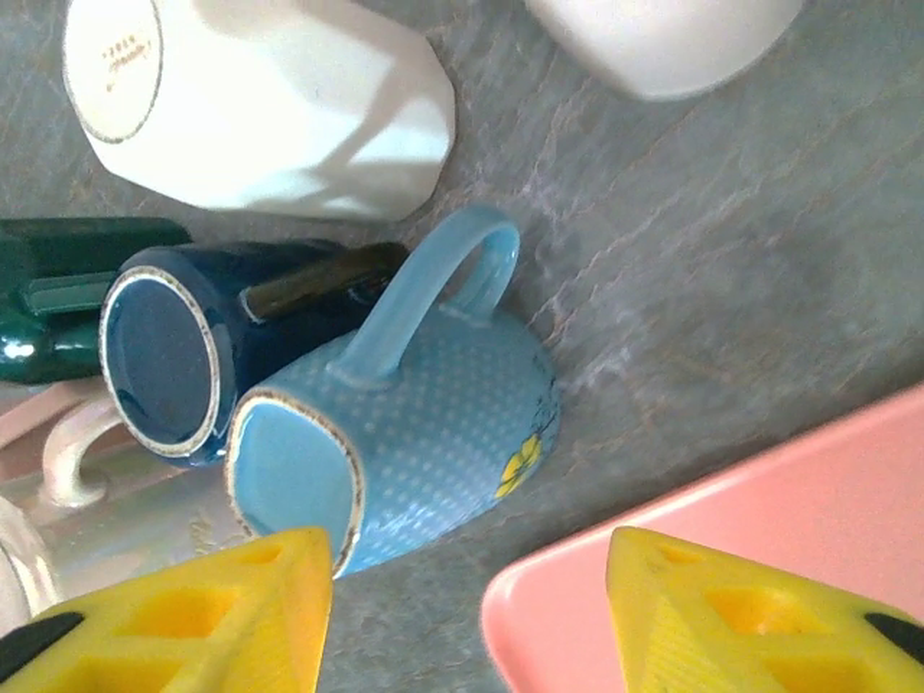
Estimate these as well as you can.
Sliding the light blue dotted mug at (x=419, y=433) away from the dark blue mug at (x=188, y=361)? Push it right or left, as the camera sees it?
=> Right
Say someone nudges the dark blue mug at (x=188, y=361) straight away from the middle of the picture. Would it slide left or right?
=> Left
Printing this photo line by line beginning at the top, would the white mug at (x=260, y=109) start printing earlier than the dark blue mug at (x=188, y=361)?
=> Yes
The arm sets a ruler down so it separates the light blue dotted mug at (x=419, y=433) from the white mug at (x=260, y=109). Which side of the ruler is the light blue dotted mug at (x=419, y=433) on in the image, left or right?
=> Right
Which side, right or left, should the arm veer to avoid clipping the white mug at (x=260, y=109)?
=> Right
